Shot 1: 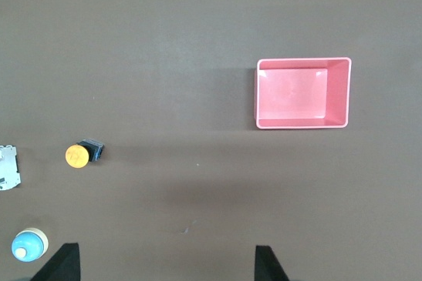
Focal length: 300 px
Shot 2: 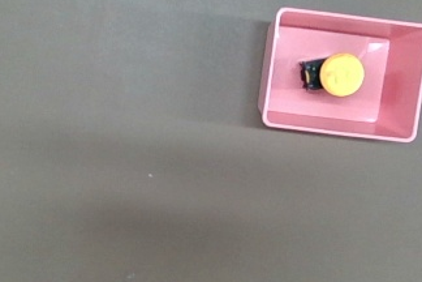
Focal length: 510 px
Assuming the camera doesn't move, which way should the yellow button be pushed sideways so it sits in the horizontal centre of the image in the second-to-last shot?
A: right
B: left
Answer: A: right
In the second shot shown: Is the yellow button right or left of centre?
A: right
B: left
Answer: A: right
